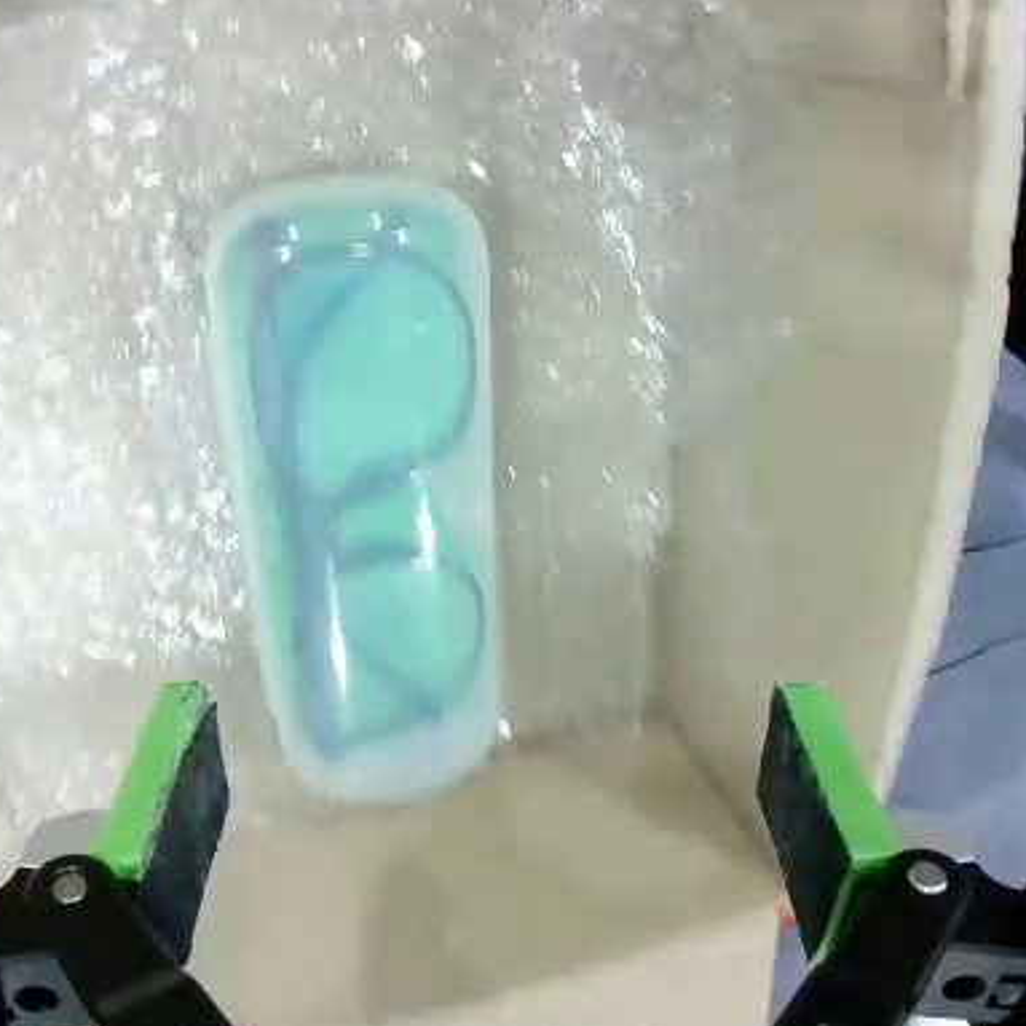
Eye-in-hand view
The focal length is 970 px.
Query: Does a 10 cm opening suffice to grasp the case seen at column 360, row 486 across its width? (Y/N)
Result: Y
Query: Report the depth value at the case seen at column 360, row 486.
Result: 0.211 m
